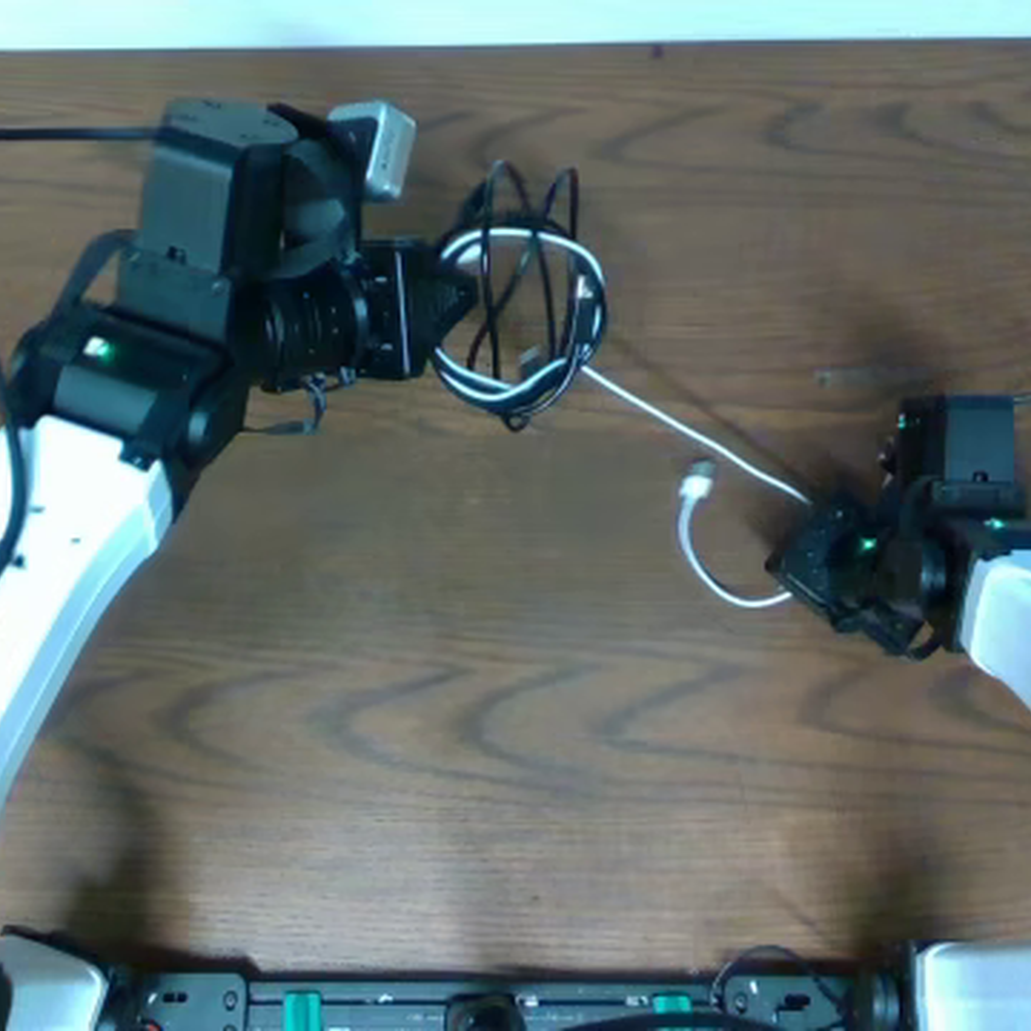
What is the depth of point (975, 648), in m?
0.62
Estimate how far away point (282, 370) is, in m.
0.60
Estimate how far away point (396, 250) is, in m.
0.60
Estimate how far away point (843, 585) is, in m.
0.80
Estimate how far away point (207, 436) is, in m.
0.52
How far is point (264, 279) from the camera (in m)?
0.59
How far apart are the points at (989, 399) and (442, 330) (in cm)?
29.8
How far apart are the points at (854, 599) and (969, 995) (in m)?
0.24
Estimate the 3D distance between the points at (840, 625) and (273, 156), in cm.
50.6
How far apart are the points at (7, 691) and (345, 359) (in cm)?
25.4
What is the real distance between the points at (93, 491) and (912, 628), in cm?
56.7
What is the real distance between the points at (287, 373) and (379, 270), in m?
0.07
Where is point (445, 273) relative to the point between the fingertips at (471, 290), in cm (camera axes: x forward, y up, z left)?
-3.0, 0.4, 1.6
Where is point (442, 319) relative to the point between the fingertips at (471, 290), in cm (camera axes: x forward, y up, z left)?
-2.9, -2.0, 1.7
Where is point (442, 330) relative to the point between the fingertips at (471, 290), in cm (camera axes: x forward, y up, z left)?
-2.8, -2.6, 1.7
